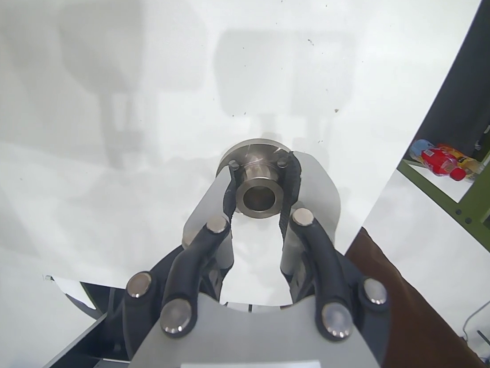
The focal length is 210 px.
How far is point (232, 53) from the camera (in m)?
0.11
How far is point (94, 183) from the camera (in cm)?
14.5
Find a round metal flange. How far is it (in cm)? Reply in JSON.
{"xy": [258, 162], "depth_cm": 12.5}
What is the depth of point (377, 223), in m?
0.99
